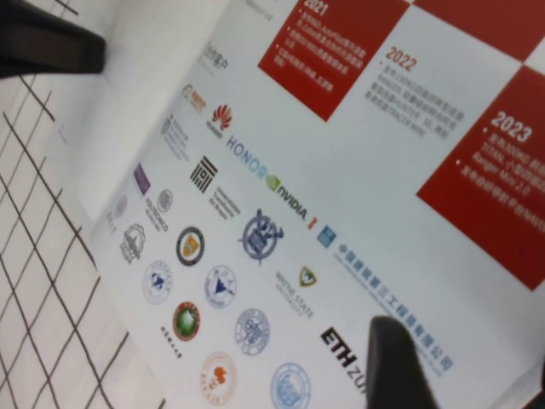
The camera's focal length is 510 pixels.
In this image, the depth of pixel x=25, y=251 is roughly 43 centimeters.
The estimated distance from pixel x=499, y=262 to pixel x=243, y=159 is 11 centimeters.
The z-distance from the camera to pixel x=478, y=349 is 15 centimeters.
